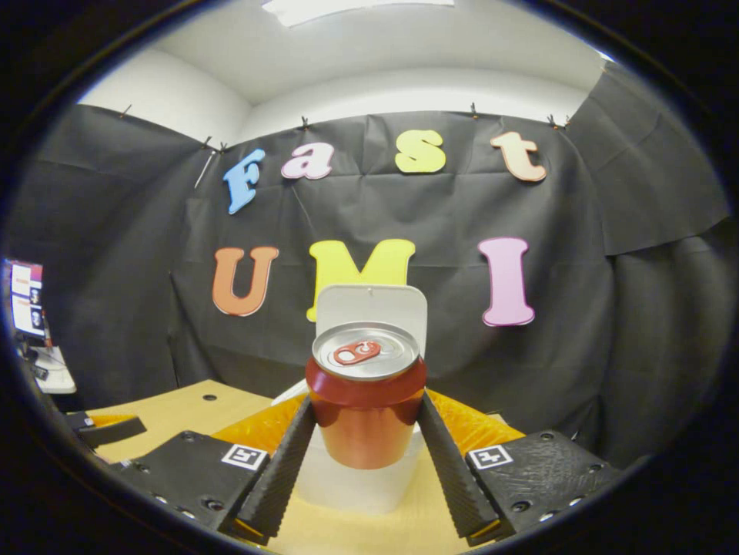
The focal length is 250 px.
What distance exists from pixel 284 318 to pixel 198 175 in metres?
1.05

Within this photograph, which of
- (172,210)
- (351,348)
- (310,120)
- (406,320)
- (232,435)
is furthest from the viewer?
(310,120)

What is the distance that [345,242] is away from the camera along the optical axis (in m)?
0.80

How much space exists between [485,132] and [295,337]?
1.14 meters

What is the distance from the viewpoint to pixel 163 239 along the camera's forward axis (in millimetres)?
828

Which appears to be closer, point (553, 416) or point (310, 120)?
point (553, 416)

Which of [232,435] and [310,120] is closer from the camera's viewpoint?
[232,435]

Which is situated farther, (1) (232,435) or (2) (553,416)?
(2) (553,416)

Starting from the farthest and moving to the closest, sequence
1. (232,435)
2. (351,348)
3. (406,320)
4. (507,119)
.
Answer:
(507,119), (406,320), (351,348), (232,435)

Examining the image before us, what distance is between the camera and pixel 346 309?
41.6 centimetres

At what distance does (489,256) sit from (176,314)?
1.27 m

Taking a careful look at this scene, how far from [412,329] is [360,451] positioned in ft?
0.96

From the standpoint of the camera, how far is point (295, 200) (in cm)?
88.1

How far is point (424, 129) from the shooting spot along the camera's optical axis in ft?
2.71

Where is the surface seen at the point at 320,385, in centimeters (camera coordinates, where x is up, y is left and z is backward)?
(-5.6, 2.3, -10.3)

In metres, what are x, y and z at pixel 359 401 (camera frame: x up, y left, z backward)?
(-0.061, 0.004, -0.094)

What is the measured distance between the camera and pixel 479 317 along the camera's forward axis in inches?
25.84

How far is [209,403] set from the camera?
0.62m

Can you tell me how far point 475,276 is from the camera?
0.68 meters

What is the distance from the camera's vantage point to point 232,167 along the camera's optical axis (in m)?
1.03

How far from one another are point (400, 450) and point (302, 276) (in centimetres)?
74.6

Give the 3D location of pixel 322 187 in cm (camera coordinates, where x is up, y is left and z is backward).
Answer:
(38.5, 17.8, -86.6)

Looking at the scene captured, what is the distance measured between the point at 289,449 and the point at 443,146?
3.364 feet
